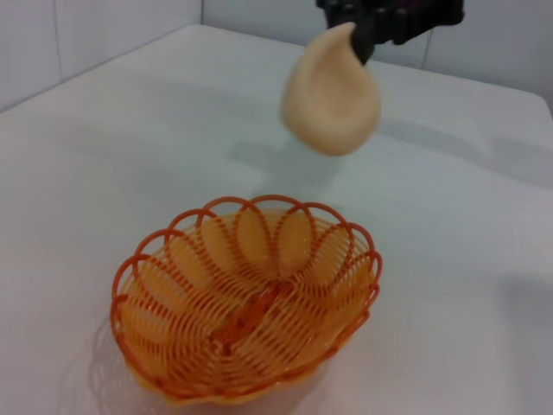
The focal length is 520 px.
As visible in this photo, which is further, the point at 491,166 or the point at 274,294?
the point at 491,166

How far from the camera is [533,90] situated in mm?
850

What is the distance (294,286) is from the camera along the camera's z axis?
13.70 inches

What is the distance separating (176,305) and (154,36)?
592 millimetres

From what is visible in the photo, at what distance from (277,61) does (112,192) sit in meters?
0.45

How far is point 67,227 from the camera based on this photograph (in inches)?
15.57

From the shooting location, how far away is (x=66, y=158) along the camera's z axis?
1.576 feet

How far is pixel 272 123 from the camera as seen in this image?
24.06 inches

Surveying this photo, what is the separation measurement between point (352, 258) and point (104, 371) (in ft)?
0.55

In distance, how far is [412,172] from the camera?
0.55 metres

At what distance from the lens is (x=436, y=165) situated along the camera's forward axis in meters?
0.57

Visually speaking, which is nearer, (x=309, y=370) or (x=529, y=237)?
(x=309, y=370)

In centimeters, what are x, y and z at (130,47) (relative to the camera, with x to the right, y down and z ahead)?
(-19.6, -22.8, 74.2)

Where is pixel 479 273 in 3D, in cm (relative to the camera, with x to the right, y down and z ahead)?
(16.4, 5.0, 41.5)

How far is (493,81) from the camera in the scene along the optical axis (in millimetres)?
861

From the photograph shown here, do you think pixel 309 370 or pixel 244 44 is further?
pixel 244 44

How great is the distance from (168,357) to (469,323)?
208mm

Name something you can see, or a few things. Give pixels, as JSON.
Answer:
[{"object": "pastry", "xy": [330, 94]}]
